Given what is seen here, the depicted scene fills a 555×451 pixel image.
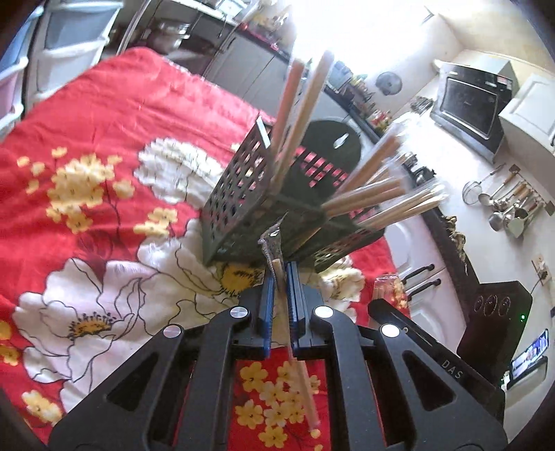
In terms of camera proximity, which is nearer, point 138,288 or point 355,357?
point 355,357

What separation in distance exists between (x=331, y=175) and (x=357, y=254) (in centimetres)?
20.5

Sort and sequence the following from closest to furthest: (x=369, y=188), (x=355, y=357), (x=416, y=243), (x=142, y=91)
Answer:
(x=355, y=357) < (x=369, y=188) < (x=142, y=91) < (x=416, y=243)

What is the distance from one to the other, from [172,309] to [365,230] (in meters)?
0.201

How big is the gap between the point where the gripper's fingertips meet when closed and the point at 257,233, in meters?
0.049

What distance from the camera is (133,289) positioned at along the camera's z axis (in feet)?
0.420

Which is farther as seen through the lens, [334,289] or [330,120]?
[334,289]

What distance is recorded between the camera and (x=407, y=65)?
1.572m

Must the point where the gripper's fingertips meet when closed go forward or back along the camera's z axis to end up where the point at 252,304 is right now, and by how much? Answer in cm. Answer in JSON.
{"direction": "back", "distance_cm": 4.2}

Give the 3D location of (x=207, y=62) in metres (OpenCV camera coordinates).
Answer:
(-0.583, -1.334, 1.362)

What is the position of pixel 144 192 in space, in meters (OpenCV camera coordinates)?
(-0.132, -0.029, 0.182)

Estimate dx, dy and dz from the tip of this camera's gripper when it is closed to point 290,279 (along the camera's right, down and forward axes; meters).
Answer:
(0.007, -0.006, -0.028)

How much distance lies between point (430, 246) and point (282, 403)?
0.643 metres

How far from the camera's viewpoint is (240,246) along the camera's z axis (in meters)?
0.181

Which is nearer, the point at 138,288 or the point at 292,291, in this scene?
the point at 292,291

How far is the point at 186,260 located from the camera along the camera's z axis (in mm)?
170

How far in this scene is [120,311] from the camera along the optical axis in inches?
4.45

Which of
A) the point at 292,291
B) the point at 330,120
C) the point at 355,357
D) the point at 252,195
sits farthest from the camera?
the point at 330,120

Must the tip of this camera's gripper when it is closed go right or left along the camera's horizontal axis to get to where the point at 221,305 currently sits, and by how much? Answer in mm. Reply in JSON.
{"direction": "left", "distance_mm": 48}

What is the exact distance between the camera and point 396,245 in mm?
679

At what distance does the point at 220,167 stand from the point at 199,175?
0.043 meters

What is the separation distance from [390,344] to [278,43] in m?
2.381

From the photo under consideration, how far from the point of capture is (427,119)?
1.489 meters

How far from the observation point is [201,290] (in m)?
0.168

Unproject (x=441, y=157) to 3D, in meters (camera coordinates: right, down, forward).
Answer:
(1.247, -0.484, 1.213)

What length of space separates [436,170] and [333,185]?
1533 millimetres

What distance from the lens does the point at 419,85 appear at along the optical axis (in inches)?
66.02
